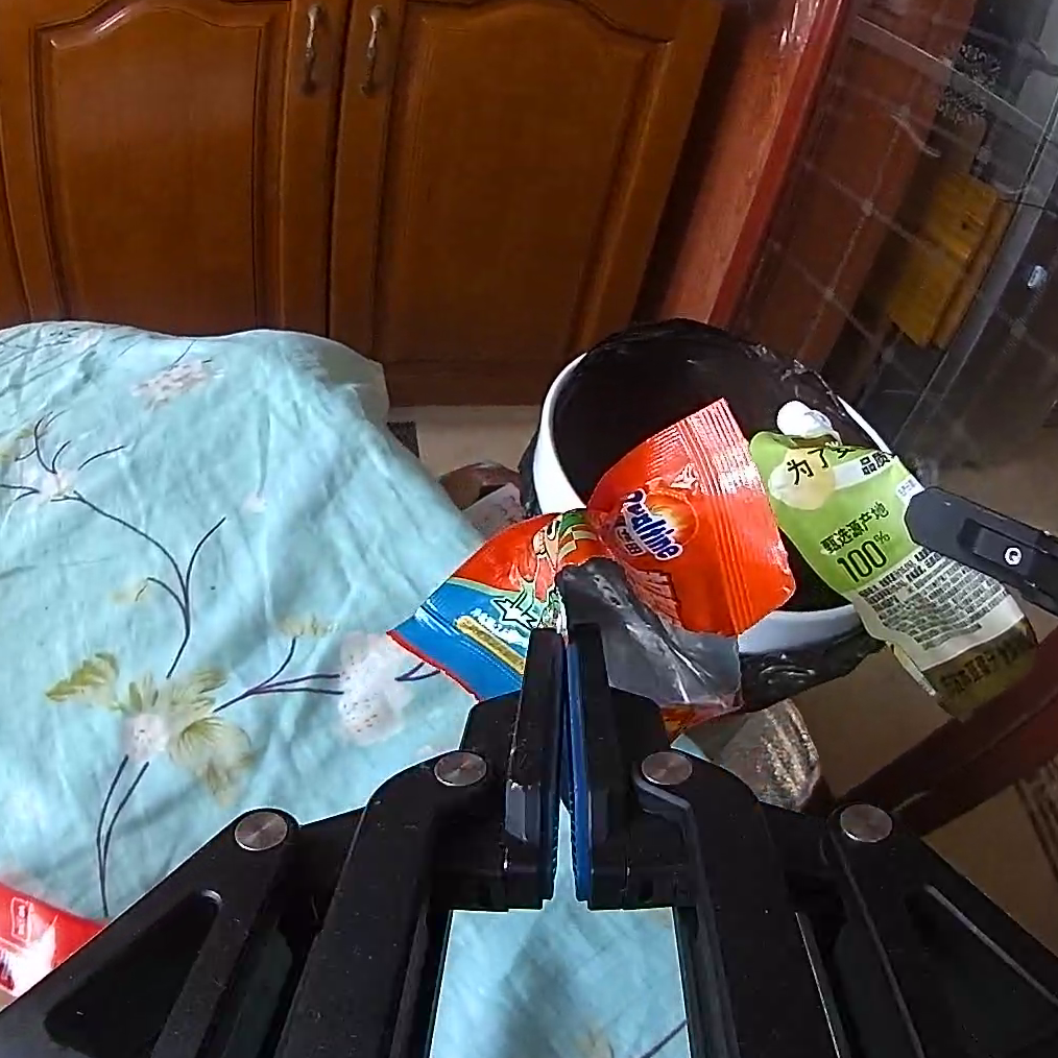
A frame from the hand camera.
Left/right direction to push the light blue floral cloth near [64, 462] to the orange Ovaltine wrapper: right.
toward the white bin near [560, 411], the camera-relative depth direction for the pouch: farther
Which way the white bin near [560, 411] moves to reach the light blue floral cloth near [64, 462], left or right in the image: left.
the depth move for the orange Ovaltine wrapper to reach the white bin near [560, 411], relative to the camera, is farther
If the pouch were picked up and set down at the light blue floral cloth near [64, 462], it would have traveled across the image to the left.
